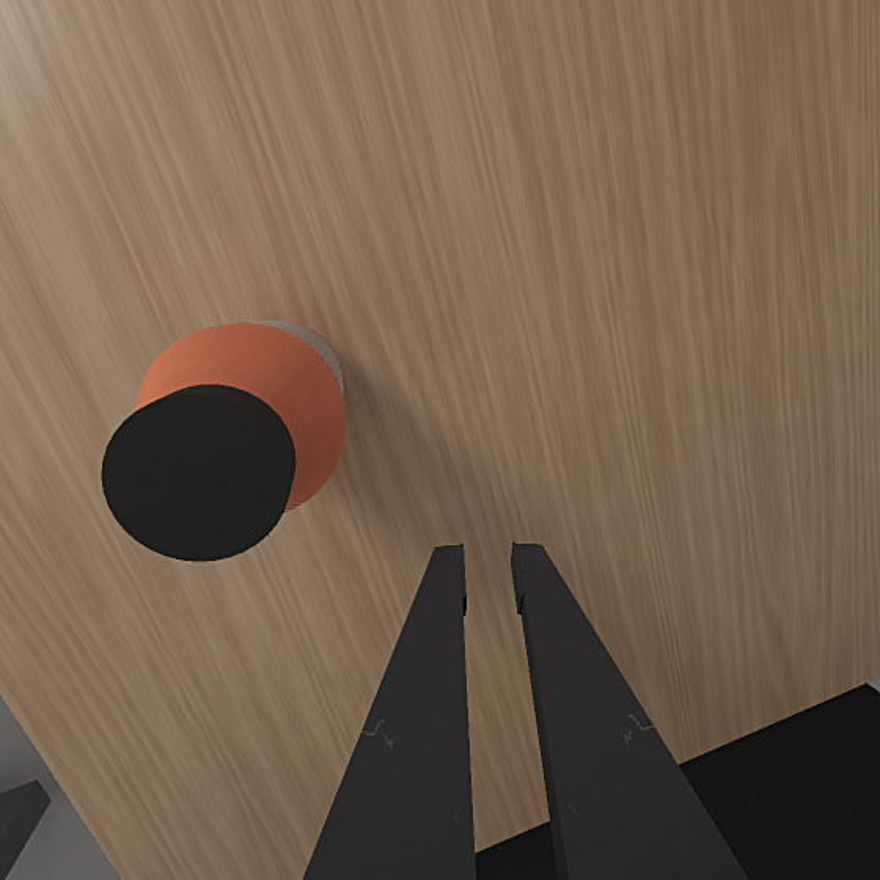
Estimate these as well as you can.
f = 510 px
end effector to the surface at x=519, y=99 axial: 18.1 cm.
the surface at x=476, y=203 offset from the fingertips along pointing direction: 15.9 cm.
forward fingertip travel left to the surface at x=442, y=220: 15.3 cm.
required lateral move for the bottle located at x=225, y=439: Left.
